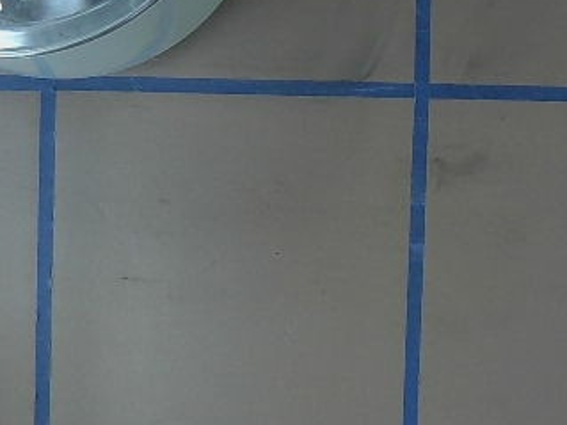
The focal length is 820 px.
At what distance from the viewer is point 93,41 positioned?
1.399 feet

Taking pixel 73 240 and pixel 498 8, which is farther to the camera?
pixel 73 240

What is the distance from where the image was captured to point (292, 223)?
0.543 meters

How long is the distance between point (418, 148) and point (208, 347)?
191 millimetres

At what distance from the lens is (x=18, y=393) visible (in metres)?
0.567

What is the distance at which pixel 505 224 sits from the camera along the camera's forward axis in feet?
1.757

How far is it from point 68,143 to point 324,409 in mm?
243

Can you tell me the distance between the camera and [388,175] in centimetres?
53.6

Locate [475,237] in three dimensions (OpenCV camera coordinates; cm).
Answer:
(12.6, 1.7, 53.8)

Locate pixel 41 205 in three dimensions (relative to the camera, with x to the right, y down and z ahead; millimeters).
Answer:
(-158, -5, 550)

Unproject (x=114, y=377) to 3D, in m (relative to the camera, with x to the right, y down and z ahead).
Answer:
(-0.111, 0.108, 0.562)

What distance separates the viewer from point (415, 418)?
55.5 centimetres

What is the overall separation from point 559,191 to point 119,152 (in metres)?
0.289

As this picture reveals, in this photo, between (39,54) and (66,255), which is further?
(66,255)

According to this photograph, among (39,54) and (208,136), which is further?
(208,136)

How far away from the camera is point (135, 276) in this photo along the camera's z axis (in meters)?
0.553

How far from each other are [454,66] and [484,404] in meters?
0.225

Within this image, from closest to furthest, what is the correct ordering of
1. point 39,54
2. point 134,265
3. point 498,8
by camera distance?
1. point 39,54
2. point 498,8
3. point 134,265

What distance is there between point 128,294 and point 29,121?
0.130m

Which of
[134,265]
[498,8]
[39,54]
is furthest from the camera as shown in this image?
[134,265]

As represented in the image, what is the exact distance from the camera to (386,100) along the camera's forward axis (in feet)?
1.737

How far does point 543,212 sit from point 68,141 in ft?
1.031

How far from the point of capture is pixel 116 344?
559 mm
